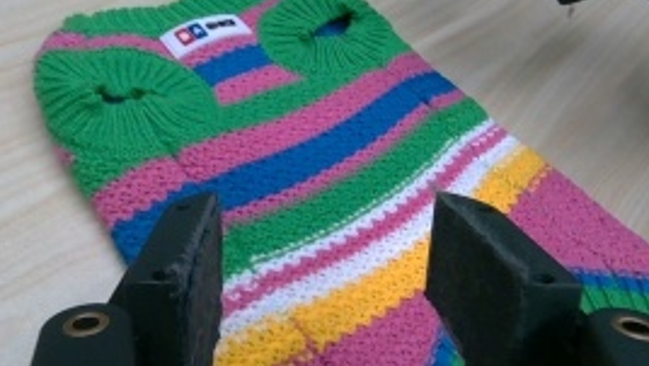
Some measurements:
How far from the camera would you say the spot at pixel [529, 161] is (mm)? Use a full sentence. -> The distance between the lens and the spot at pixel [529, 161] is 224 mm.
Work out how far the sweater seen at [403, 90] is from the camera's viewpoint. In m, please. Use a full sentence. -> Measured from the camera, the sweater seen at [403, 90] is 0.228 m away.
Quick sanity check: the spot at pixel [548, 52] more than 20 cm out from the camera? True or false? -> true
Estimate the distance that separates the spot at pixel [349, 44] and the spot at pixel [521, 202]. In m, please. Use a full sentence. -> distance from the spot at pixel [349, 44] to the spot at pixel [521, 202] is roughly 0.101 m
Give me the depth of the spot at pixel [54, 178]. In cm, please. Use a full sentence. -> From the viewpoint of this photo, the spot at pixel [54, 178] is 17.0 cm away.
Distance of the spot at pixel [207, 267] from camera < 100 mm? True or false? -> true
